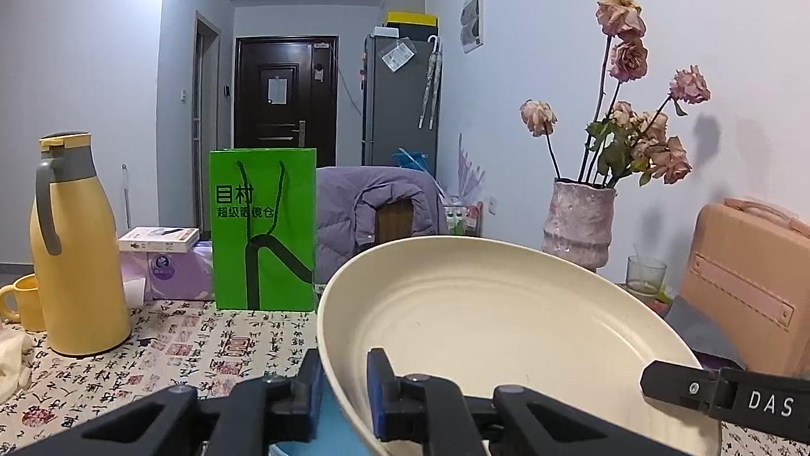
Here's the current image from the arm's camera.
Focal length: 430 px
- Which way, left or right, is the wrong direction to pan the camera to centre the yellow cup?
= right
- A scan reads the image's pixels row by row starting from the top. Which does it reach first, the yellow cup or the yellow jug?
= the yellow jug
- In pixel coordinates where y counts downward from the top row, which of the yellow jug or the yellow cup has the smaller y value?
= the yellow jug
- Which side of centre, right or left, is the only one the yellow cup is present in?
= left
